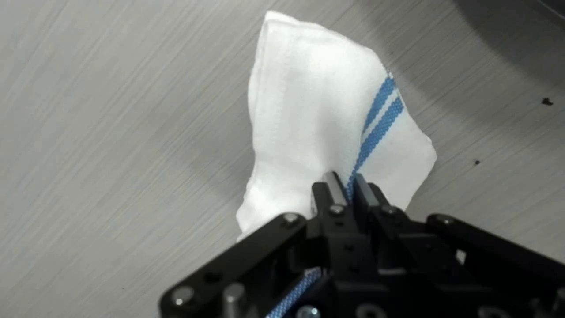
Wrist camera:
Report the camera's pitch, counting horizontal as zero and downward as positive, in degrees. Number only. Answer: 67
